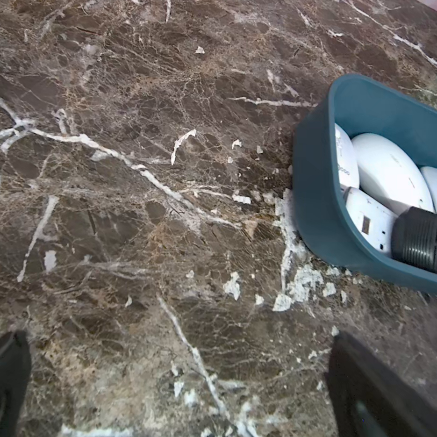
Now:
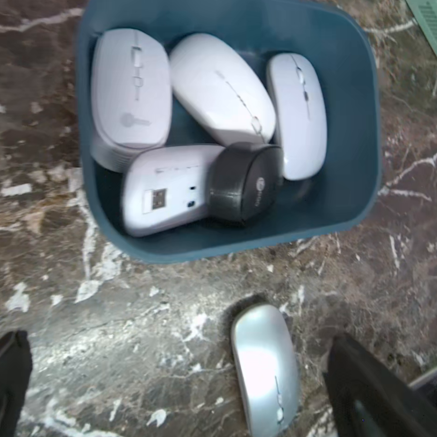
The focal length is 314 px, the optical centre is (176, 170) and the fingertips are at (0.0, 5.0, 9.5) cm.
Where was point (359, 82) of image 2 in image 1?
out of view
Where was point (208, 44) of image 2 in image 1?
[380, 140]
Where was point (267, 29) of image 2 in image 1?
[417, 145]
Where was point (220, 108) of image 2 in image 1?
[393, 184]
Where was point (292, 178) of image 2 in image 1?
out of view
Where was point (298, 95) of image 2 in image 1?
out of view
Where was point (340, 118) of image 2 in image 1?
out of view
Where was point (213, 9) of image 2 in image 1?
[389, 116]
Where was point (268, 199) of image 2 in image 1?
out of view
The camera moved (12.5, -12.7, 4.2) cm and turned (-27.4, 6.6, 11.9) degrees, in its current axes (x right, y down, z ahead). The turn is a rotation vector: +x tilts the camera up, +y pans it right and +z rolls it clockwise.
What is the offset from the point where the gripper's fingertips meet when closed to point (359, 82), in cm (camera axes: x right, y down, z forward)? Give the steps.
Match in image 1: out of view, so can't triangulate
Depth by eye ~ 27.3 cm
Right of the camera ~ 15.9 cm
Down from the camera ~ -7.2 cm
From the fingertips = (right, down, depth) - fingertips = (15.9, -7.2, 27.3) - (0.0, 5.0, 9.5) = (15.9, -12.2, 17.8) cm
Would the fingertips close on that exact spot? no
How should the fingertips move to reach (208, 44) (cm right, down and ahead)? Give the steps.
Match in image 1: (380, 140)
Lens distortion: small
With the camera's turn undone = (380, 140) rotated by (27.4, -6.6, -11.9) degrees = (340, -71)
Disparity in x = 340 - 208 = 132 px
Pixels from centre = 340 - 176 = 164 px
Depth = (focal length * move right - pixels from centre * move ahead) / disparity = (314 * 12.5 - 164 * 4.2) / 132 = (3925 - 688.8) / 132 = 3236.2 / 132 = 24.5 cm
Right of the camera ~ 2.5 cm
Down from the camera ~ -9.2 cm
From the fingertips = (right, down, depth) - fingertips = (2.5, -9.2, 24.5) - (0.0, 5.0, 9.5) = (2.5, -14.2, 15.0) cm
Would the fingertips close on that exact spot? no
